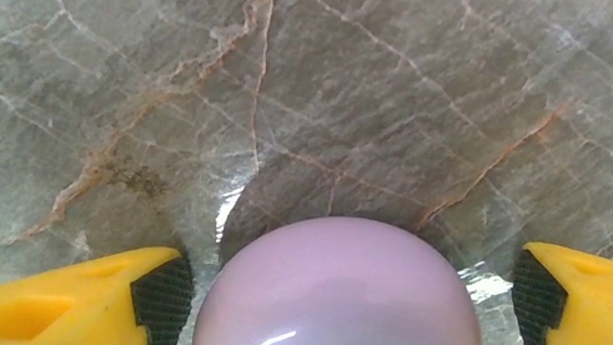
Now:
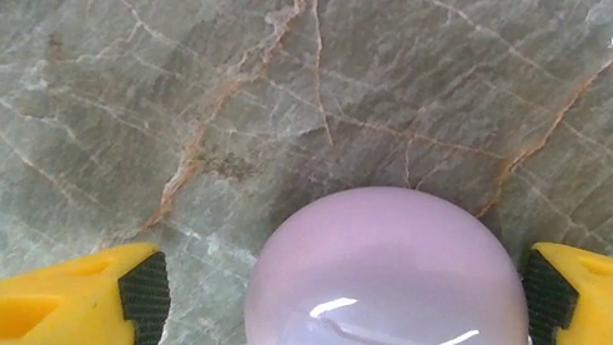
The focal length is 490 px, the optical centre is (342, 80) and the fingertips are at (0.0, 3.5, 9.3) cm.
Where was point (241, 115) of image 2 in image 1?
[164, 128]
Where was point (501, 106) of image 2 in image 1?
[432, 157]
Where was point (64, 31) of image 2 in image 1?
out of view
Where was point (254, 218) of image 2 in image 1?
[158, 237]
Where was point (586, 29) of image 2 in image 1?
[521, 97]
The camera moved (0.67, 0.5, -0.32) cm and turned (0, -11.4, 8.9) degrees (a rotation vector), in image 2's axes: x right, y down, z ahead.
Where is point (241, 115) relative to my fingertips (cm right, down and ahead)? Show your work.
Match in image 1: (164, 128)
Lens distortion: small
Corrected for the turn = (164, 128) rotated by (0, 11.4, -8.9) degrees = (277, 144)
Disparity in x = 277 - 241 = 36 px
Pixels from centre = 277 - 342 = -65 px
Depth = (focal length * move right - pixels from centre * move ahead) / disparity = (490 * 0.67 - (-65) * (-0.32)) / 36 = (328.3 - 20.8) / 36 = 307.5 / 36 = 8.5 cm
Right of the camera = (x - centre x) * depth / focal length = (241 - 342) * 8.5 / 490 = -1.8 cm
Down from the camera = (y - centre y) * depth / focal length = (115 - 80) * 8.5 / 490 = 0.6 cm
From the fingertips = (right, down, depth) - fingertips = (-1.8, 0.6, 8.5) - (0.0, 3.5, 9.3) = (-1.8, -2.9, -0.8) cm
Would the fingertips close on that exact spot? no
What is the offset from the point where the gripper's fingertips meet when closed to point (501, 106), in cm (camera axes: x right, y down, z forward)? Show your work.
Match in image 1: (432, 157)
Lens distortion: small
Corrected for the turn = (432, 157) rotated by (0, 11.4, -8.9) degrees = (550, 138)
Disparity in x = 550 - 501 = 49 px
Pixels from centre = 550 - 342 = 208 px
Depth = (focal length * move right - pixels from centre * move ahead) / disparity = (490 * 0.67 - 208 * (-0.32)) / 49 = (328.3 - (-66.56)) / 49 = 394.86 / 49 = 8.1 cm
Right of the camera = (x - centre x) * depth / focal length = (501 - 342) * 8.1 / 490 = 2.6 cm
Down from the camera = (y - centre y) * depth / focal length = (106 - 80) * 8.1 / 490 = 0.4 cm
From the fingertips = (right, down, depth) - fingertips = (2.6, 0.4, 8.1) - (0.0, 3.5, 9.3) = (2.6, -3.1, -1.2) cm
Would the fingertips close on that exact spot? no
